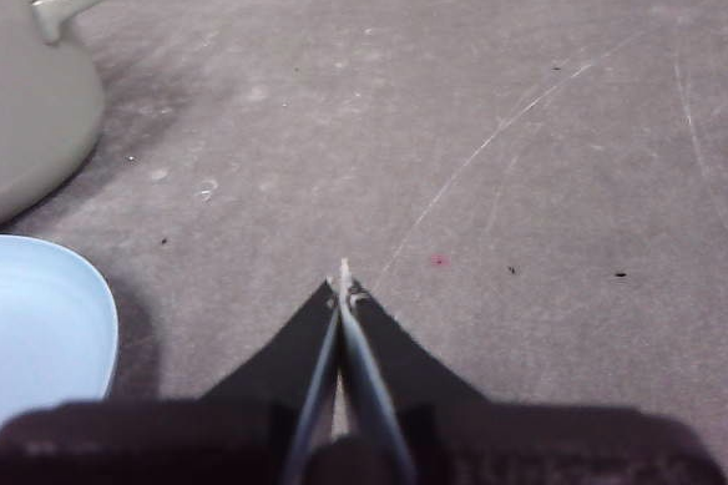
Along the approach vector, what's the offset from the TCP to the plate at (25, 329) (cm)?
11.3 centimetres

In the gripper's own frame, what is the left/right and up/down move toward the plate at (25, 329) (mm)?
152 millimetres to the left / 91 millimetres down

